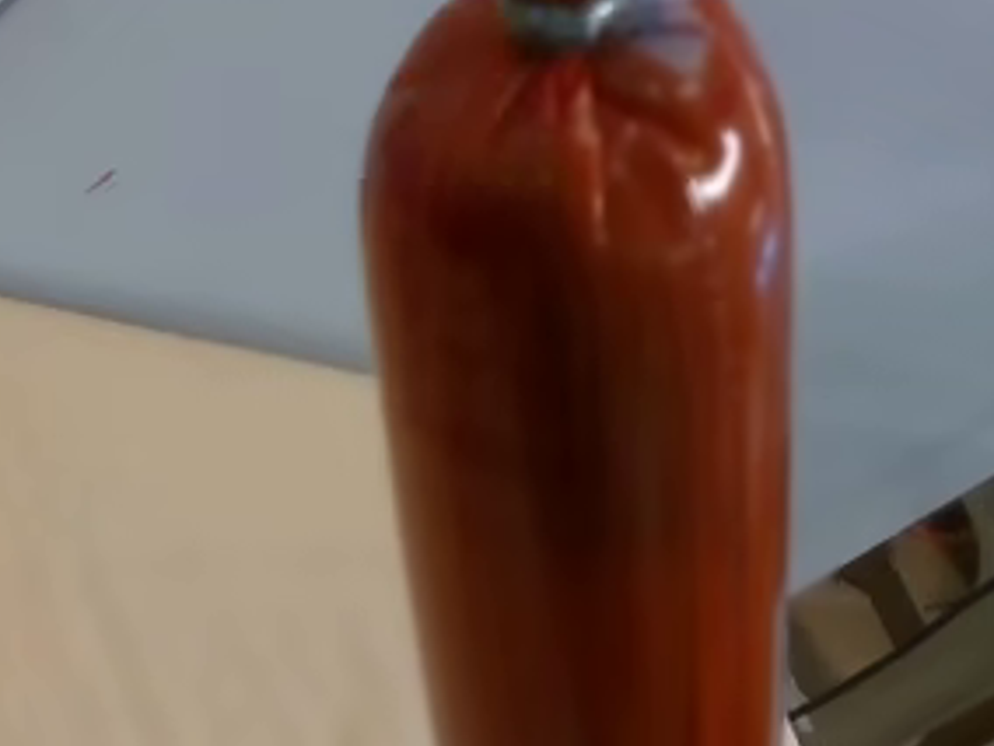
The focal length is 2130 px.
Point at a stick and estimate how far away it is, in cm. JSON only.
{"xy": [589, 555], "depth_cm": 14.1}
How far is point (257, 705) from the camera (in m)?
0.654
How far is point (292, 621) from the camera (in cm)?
68.9
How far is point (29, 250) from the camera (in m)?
0.670
